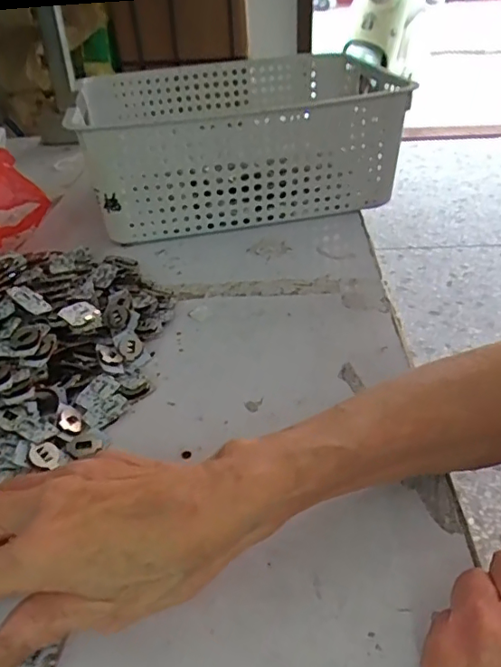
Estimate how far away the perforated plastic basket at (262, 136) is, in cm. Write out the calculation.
Endpoints: (77, 134), (418, 84)
Actual span ≈ 41.0 cm
Apparent span = √((418 - 77)² + (134 - 84)²) = 345 px
Focal length ≈ 530 px
Depth = focal length × actual span / apparent span = 530 × 41.0 / 345 = 63.0 cm
